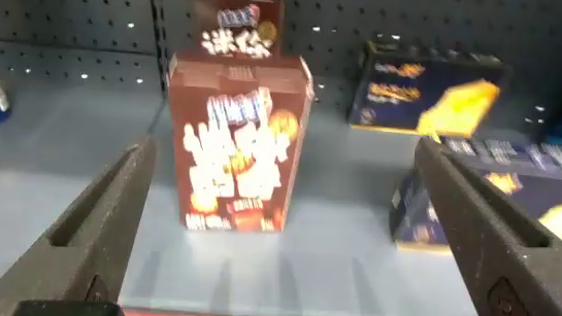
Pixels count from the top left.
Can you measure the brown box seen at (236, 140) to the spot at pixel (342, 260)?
~0.145 metres

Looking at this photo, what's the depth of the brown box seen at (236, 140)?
~0.237 metres

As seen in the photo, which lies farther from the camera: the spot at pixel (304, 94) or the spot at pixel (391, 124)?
The spot at pixel (391, 124)

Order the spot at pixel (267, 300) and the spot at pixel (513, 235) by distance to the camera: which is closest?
The spot at pixel (513, 235)

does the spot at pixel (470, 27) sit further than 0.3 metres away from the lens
Yes

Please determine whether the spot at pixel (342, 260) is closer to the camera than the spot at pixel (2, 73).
Yes

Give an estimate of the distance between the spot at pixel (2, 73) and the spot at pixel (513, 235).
~0.549 metres

